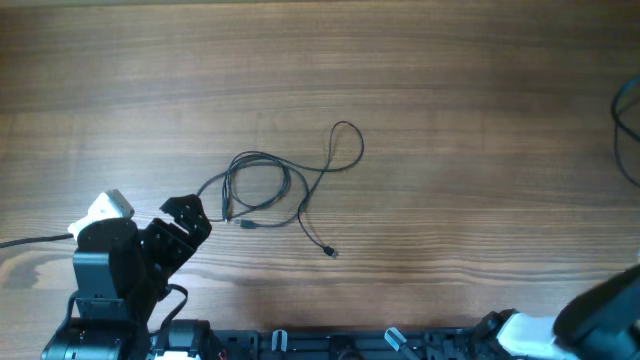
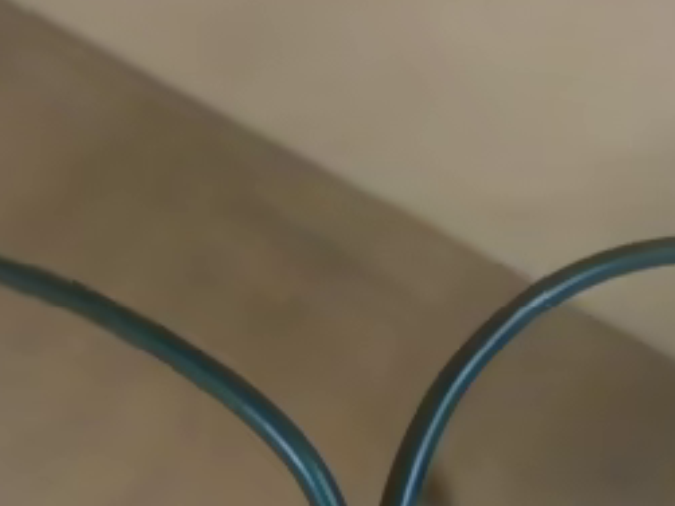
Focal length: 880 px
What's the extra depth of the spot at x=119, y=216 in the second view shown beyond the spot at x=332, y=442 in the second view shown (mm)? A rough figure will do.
59
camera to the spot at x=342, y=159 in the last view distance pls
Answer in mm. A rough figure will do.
379
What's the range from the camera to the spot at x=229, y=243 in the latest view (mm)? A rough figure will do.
378
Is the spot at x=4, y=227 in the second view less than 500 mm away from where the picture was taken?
yes
